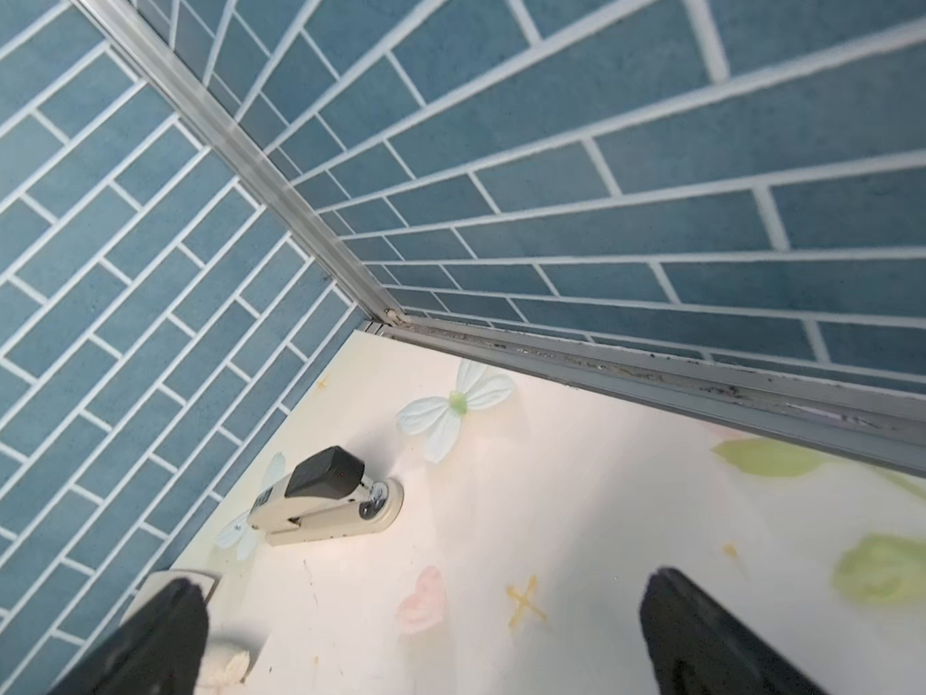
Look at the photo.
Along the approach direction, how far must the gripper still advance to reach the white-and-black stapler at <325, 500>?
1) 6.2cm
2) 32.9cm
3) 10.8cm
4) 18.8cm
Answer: 4
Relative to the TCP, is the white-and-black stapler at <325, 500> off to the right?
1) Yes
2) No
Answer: 2
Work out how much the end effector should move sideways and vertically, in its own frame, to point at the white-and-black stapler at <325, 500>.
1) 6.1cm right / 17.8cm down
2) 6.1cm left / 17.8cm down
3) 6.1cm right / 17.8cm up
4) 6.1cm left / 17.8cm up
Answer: 2
